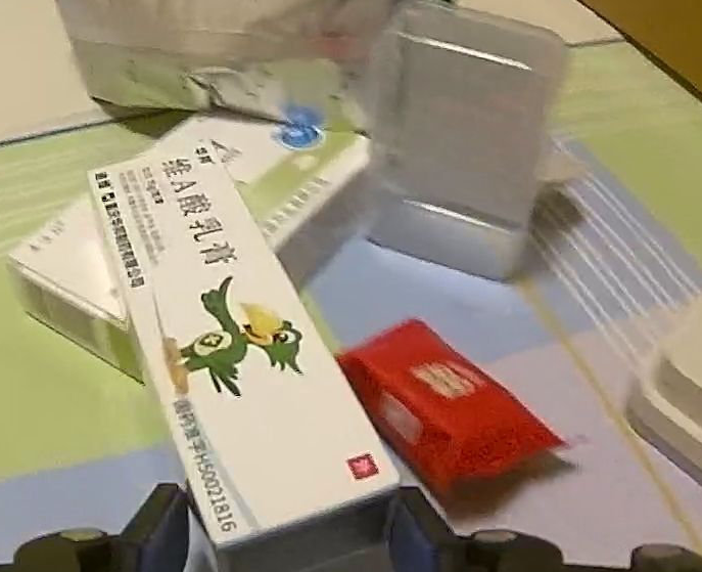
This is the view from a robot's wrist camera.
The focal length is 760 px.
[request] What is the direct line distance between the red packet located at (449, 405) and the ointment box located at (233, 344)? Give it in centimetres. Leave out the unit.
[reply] 6.2
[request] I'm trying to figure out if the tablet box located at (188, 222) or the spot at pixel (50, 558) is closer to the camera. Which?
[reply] spot at pixel (50, 558)
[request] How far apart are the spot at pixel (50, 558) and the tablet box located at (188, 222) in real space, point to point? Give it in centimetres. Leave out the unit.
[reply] 11.1
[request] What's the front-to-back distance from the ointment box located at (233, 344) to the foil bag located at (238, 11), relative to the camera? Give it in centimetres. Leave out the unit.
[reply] 9.3
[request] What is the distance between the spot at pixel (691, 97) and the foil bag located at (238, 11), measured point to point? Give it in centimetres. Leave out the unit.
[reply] 24.8
